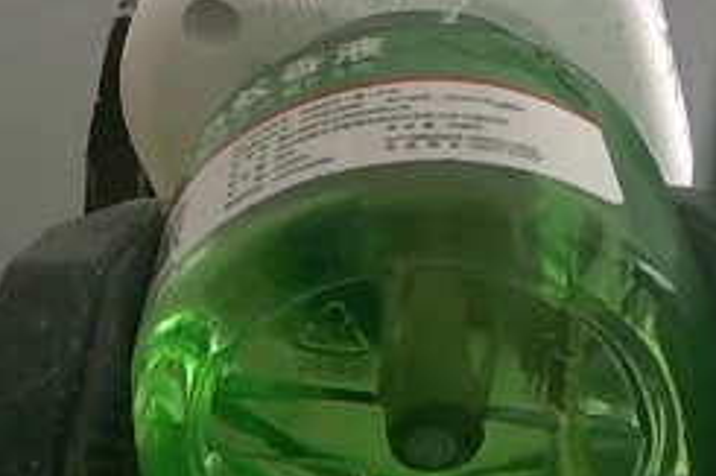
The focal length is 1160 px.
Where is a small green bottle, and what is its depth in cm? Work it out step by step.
Location: (428, 389)
Endpoints: (144, 324), (708, 324)
Span in pixels = 708 − 144 = 564 px
Physical span ≈ 3.8 cm
Distance from the camera = focal length × physical span ÷ span in pixels = 1160 × 3.8 ÷ 564 = 7.8 cm
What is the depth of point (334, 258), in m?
0.076
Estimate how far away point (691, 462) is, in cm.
7.8
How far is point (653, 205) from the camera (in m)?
0.081
